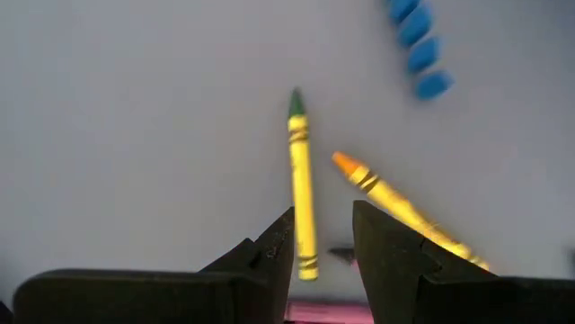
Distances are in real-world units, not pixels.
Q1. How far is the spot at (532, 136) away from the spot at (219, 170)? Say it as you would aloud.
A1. Sixteen centimetres

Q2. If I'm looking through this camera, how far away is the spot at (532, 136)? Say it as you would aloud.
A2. Fourteen centimetres

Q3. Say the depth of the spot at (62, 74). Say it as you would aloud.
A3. Fifteen centimetres

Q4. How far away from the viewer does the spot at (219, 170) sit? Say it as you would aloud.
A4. Fifteen centimetres

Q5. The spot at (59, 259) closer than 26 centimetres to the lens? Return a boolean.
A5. True

